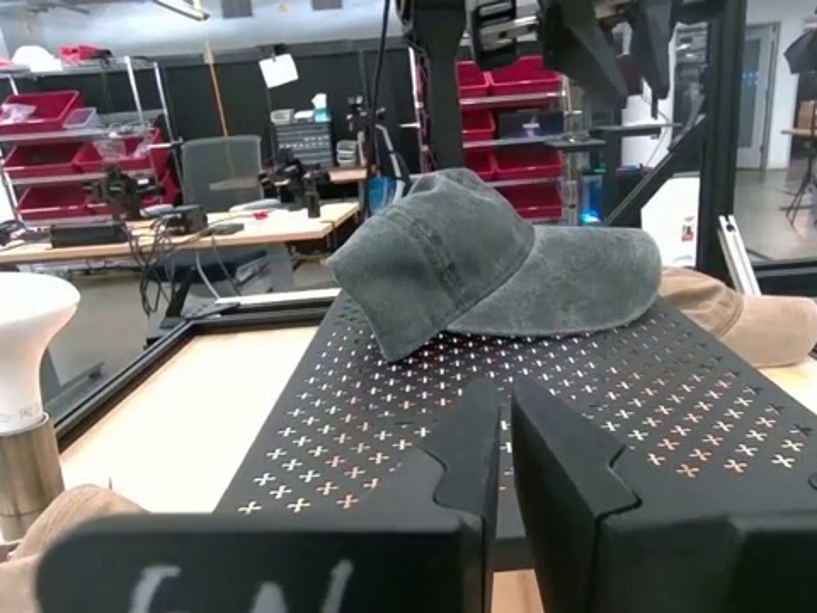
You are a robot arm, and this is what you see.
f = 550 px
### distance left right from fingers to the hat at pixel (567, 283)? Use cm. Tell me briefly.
Estimate: 5.3 centimetres to the right.

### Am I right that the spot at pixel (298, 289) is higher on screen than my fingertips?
Yes.

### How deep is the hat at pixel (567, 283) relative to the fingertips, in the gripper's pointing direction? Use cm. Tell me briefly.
20.9 centimetres from the fingertips.

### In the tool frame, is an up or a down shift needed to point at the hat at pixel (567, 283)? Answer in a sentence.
You'd move down.

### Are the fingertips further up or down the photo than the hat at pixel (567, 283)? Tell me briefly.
The fingertips are further down in the photo.

